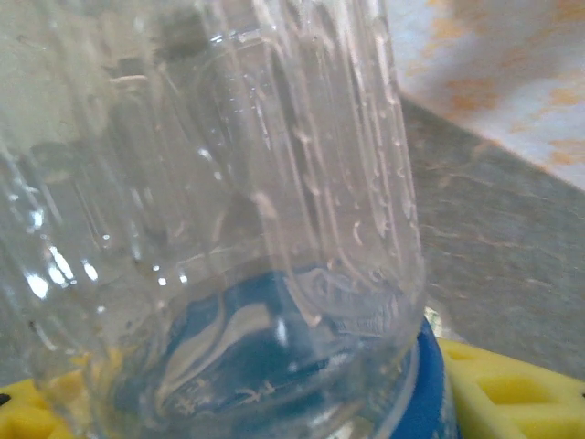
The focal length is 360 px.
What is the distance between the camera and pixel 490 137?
0.434 meters

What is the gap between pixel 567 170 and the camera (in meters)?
0.437

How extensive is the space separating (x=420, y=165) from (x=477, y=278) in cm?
13.2

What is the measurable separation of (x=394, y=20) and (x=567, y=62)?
16.5 cm

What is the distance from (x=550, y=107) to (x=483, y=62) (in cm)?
9.0

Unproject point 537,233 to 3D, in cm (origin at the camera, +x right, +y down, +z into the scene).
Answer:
(28.4, 1.5, 40.7)

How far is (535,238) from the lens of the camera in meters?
0.404

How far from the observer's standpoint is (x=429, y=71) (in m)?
0.389

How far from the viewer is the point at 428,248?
359 millimetres

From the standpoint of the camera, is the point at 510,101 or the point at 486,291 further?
the point at 510,101

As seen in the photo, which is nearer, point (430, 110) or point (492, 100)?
point (492, 100)

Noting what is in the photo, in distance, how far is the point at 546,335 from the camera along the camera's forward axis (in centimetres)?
36.5

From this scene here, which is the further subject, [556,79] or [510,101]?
[510,101]

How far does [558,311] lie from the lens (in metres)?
0.380

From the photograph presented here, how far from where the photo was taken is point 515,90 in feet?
1.223

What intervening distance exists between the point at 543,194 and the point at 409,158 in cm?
18.6

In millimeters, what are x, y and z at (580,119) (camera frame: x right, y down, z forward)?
(309, -107, 376)
